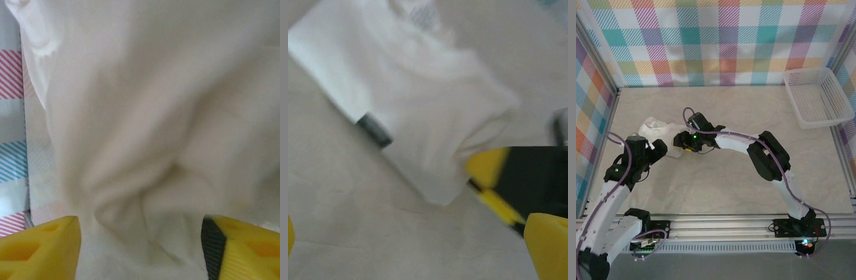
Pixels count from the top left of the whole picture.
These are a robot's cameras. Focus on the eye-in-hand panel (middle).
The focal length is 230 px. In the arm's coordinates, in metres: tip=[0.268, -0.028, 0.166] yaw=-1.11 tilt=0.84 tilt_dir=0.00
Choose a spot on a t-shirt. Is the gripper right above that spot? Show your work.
T-shirt: at (416, 86)
Spot straight below the gripper: (340, 214)
Error right in the picture ≈ 0.061 m
Error up in the picture ≈ 0.128 m
Picture right, in the arm's axes = (cos(yaw), sin(yaw)) = (cos(-1.11), sin(-1.11)) = (0.445, -0.896)
Picture up, in the arm's axes = (-sin(yaw), cos(yaw)) = (0.896, 0.445)
Move = error right × picture right + error up × picture up = 0.061 × (0.445, -0.896) + 0.128 × (0.896, 0.445) = (0.142, 0.002) m
New position = tip + move = (0.268, -0.028) + (0.142, 0.002) = (0.410, -0.026) m
Distance to move = √(0.142² + 0.002²) = 0.142 m
Lined up (within 0.02 m)? 0.142 ≥ 0.02, so no
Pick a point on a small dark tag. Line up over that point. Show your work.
Small dark tag: at (375, 130)
Spot straight below the gripper: (340, 214)
Error right in the picture ≈ 0.026 m
Error up in the picture ≈ 0.081 m
Picture right, in the arm's axes = (cos(yaw), sin(yaw)) = (cos(-1.11), sin(-1.11)) = (0.445, -0.896)
Picture up, in the arm's axes = (-sin(yaw), cos(yaw)) = (0.896, 0.445)
Move = error right × picture right + error up × picture up = 0.026 × (0.445, -0.896) + 0.081 × (0.896, 0.445) = (0.084, 0.013) m
New position = tip + move = (0.268, -0.028) + (0.084, 0.013) = (0.352, -0.015) m
Distance to move = √(0.084² + 0.013²) = 0.085 m
Lined up before moving (within 0.02 m)? 0.085 ≥ 0.02, so no
